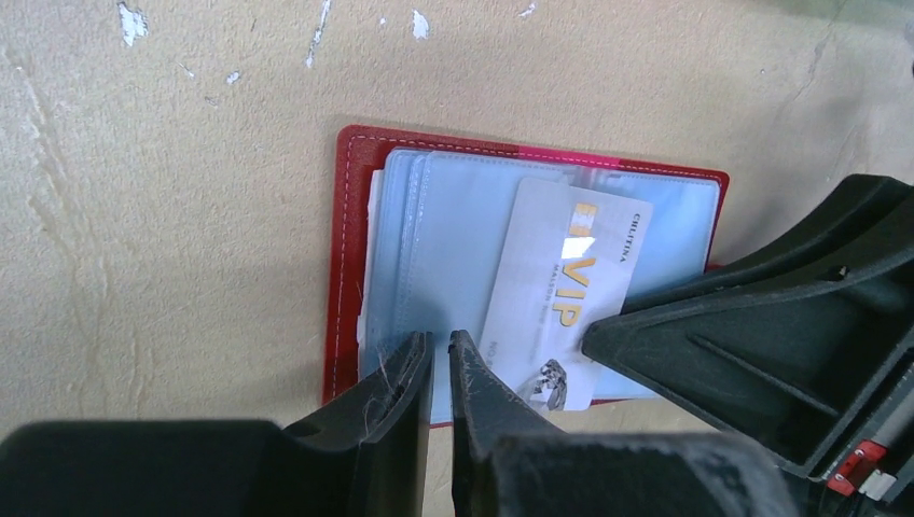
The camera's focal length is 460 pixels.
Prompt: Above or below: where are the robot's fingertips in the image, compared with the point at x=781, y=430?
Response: above

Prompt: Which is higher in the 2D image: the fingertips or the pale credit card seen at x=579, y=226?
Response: the pale credit card seen at x=579, y=226

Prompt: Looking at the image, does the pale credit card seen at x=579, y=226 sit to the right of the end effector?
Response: yes

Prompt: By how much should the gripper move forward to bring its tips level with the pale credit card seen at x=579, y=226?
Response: 3.9 cm

